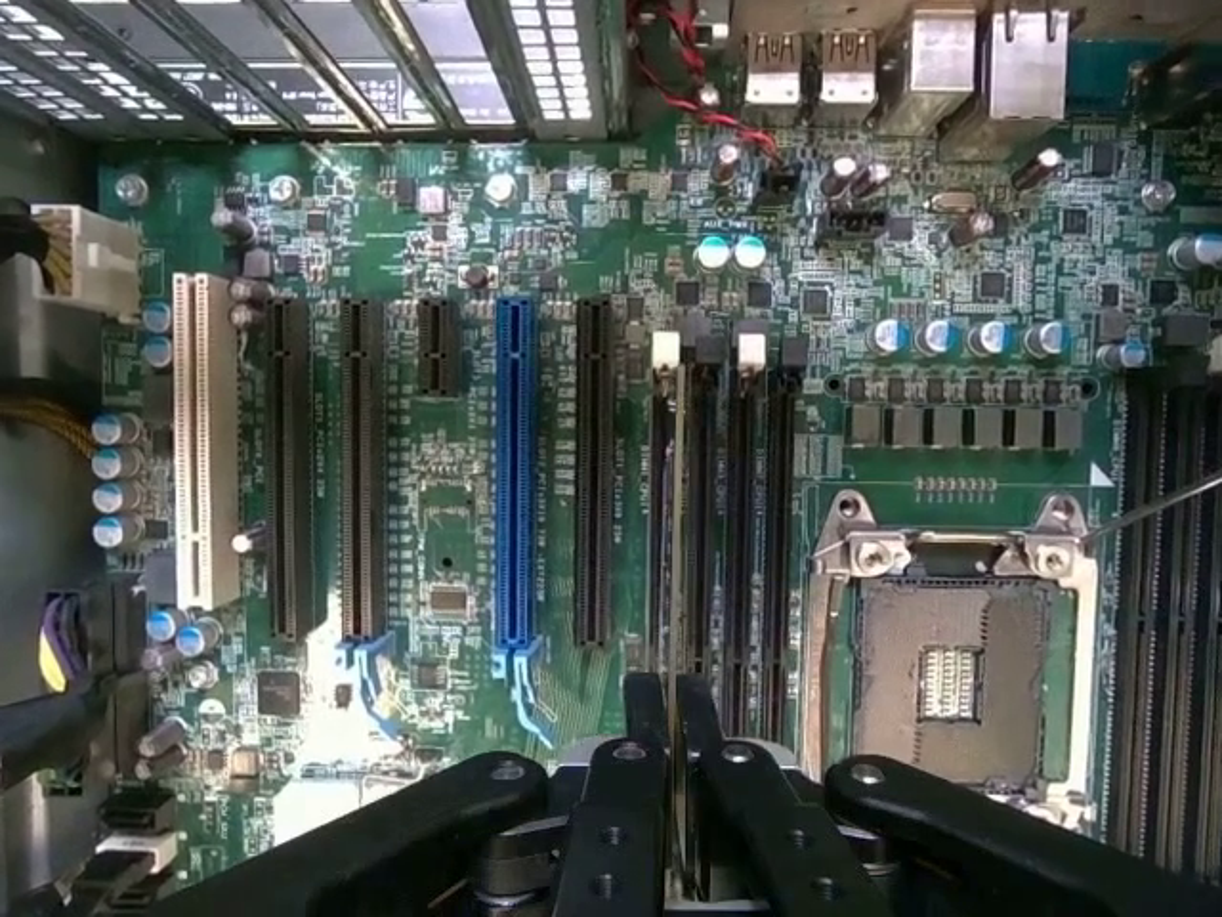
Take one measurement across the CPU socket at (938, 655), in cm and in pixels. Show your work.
Physical size: about 7.7 cm
Endpoints: (805, 652), (1095, 660)
Apparent size = sqrt((1095 - 805)^2 + (660 - 652)^2) = 290 px
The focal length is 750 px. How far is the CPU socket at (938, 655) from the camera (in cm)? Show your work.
Distance from the camera = focal length * physical size / apparent size = 750 * 7.7 / 290 = 19.9 cm
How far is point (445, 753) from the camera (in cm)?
20.7
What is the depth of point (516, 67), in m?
0.157
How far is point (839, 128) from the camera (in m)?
0.194
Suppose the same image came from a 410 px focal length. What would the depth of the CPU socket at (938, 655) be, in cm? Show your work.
Distance from the camera = focal length * physical size / apparent size = 410 * 7.7 / 290 = 10.9 cm
